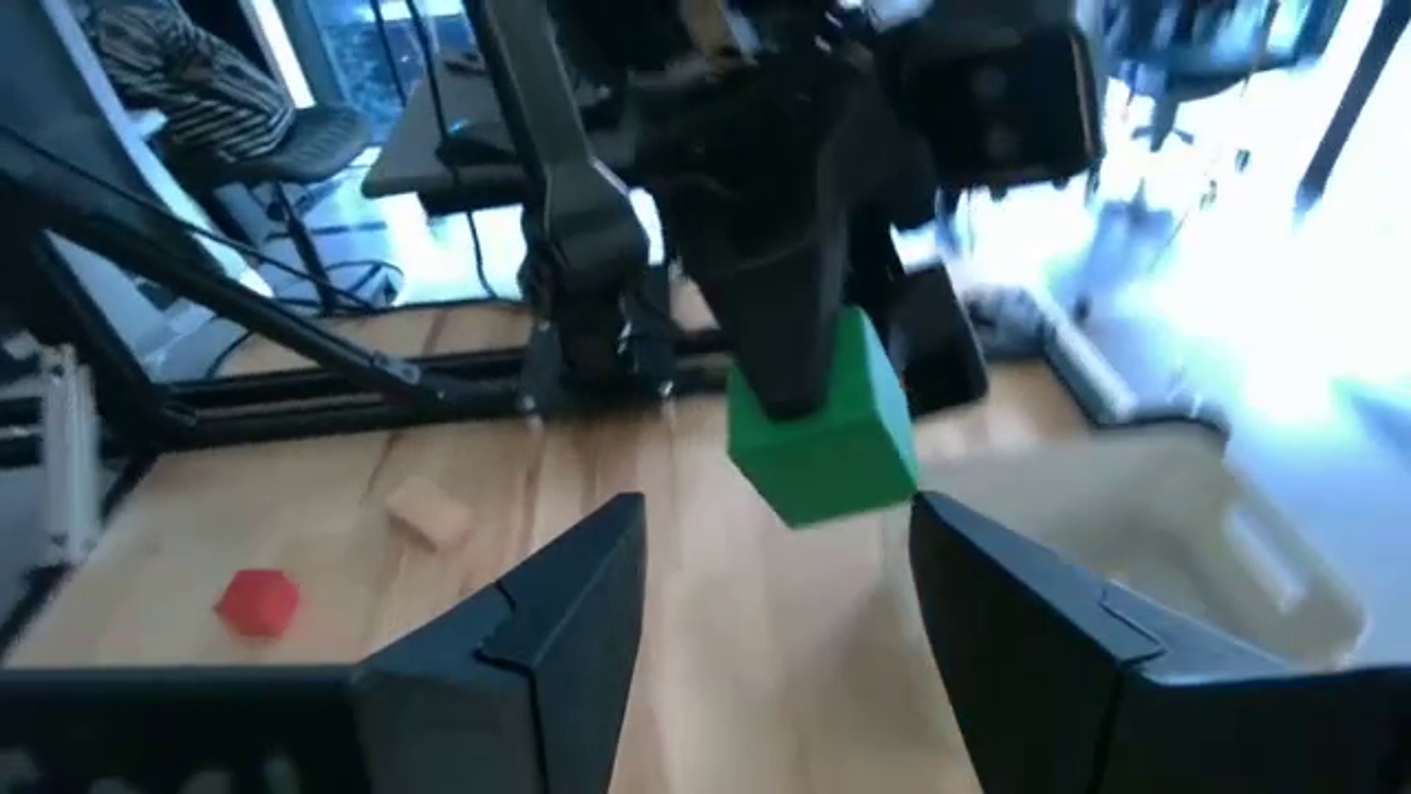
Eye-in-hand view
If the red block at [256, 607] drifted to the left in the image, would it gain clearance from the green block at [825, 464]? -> yes
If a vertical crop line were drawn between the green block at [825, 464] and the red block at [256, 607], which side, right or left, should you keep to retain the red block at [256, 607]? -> left
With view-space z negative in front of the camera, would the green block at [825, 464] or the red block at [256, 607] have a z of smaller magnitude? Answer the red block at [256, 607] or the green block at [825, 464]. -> the green block
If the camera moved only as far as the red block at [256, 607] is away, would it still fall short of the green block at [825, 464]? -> no
